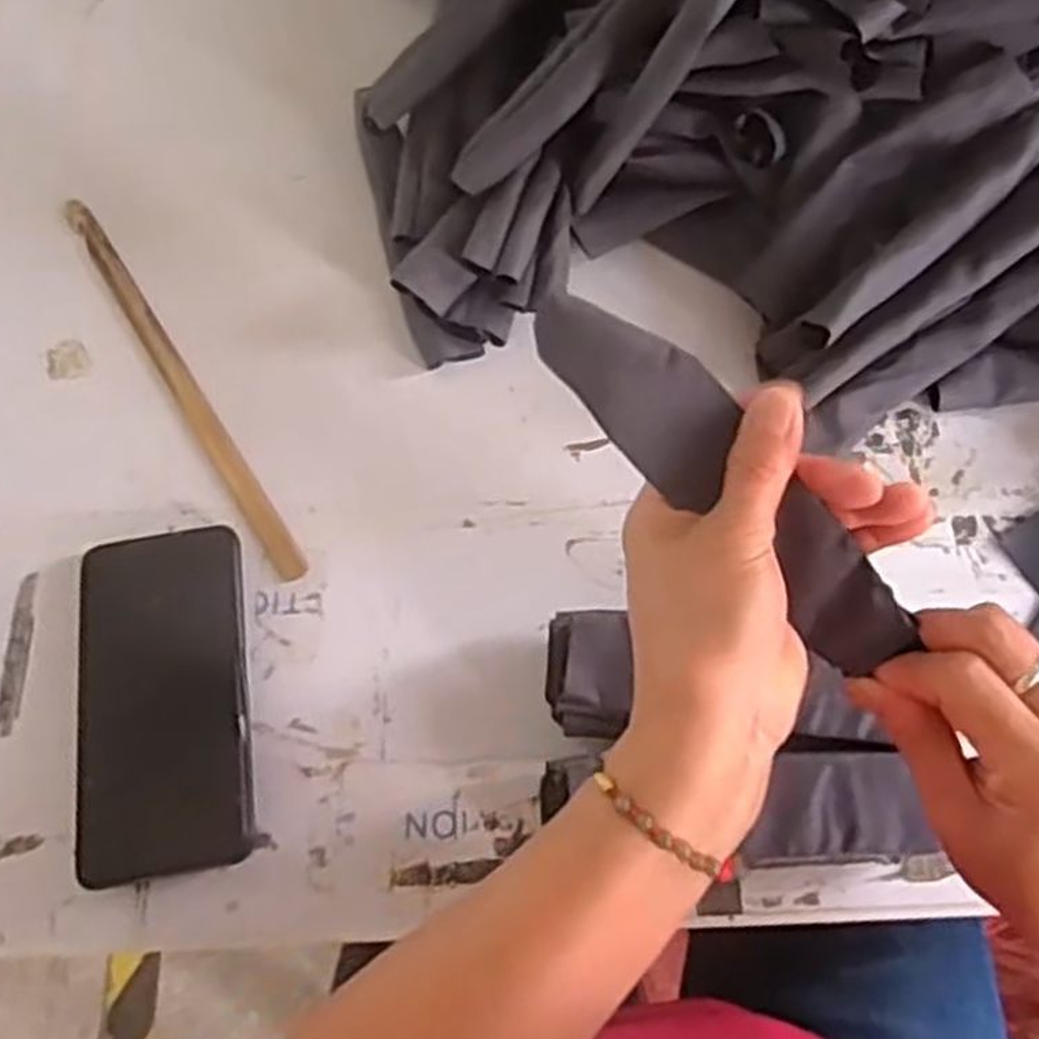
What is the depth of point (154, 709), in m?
0.497
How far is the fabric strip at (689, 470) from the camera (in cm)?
37.5
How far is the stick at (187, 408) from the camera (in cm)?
57.3
